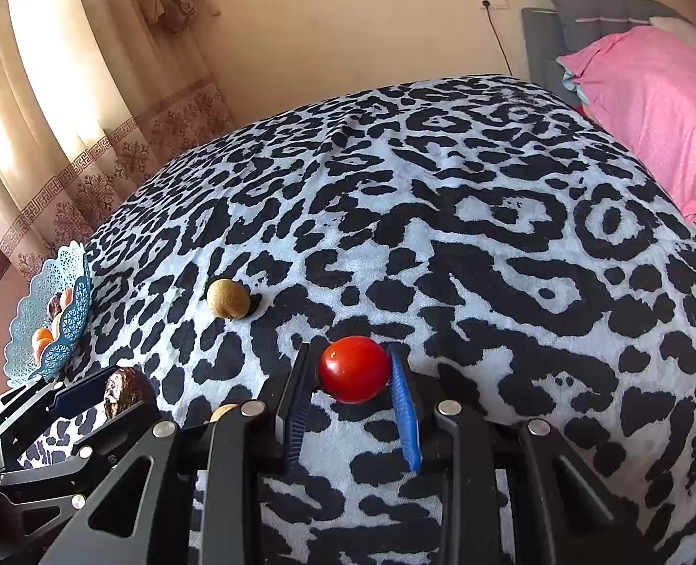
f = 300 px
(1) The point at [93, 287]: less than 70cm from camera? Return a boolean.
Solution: true
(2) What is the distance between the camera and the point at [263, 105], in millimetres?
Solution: 1420mm
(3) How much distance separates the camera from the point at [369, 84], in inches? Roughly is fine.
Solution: 51in
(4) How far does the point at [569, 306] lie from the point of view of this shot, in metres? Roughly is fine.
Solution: 0.12m
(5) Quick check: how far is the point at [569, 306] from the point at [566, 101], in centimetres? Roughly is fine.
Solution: 152cm
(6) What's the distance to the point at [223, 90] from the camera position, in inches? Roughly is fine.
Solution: 52in
